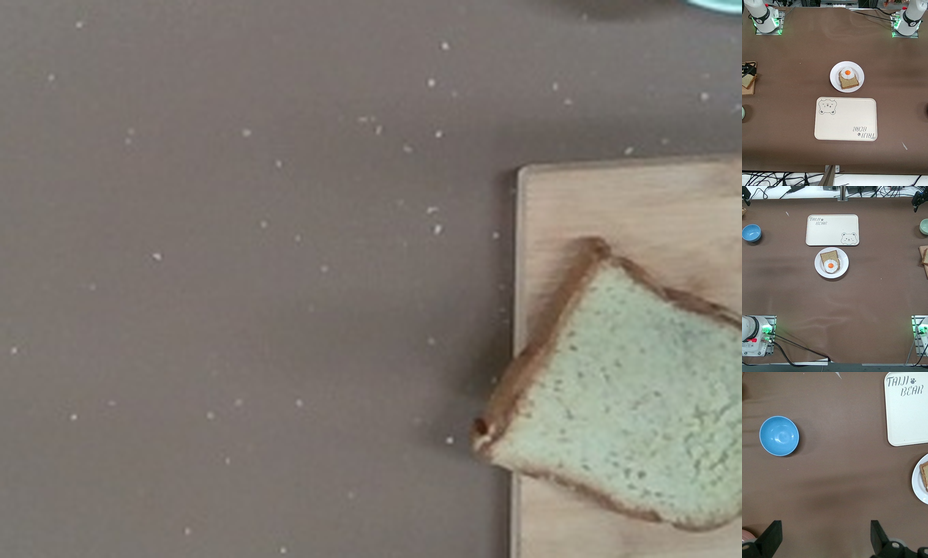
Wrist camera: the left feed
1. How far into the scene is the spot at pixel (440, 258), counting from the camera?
~50.6 centimetres
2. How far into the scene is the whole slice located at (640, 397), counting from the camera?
~50.4 centimetres
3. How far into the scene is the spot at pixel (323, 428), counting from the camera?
~52.8 centimetres
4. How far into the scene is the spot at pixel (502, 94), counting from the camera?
~48.2 centimetres
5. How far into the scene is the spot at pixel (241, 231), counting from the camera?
~49.0 centimetres
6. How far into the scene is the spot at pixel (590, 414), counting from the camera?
~50.4 centimetres
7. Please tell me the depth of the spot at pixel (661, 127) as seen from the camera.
~49.5 centimetres
